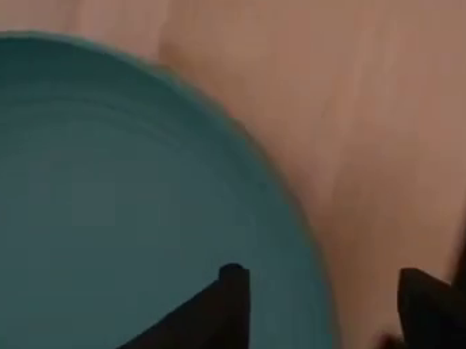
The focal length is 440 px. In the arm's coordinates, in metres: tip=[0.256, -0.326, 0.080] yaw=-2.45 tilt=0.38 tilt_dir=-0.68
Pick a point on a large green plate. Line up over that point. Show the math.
Large green plate: pixel (67, 190)
Where the gripper would land: (330, 263)
Offset right in the picture ≈ -0.112 m
Offset up in the picture ≈ 0.031 m
Picture right, in the arm's axes = (cos(yaw), sin(yaw)) = (cos(-2.45), sin(-2.45)) = (-0.770, -0.638)
Picture up, in the arm's axes = (-sin(yaw), cos(yaw)) = (0.638, -0.770)
Move = offset right * picture right + offset up * picture up = -0.112 * (-0.770, -0.638) + 0.031 * (0.638, -0.770) = (0.106, 0.048) m
Target = tip + move = (0.256, -0.326) + (0.106, 0.048) = (0.362, -0.278) m
Distance to move = sqrt(0.106^2 + 0.048^2) = 0.116 m
Already lined up (within 0.02 m)? 0.116 >= 0.02, so no
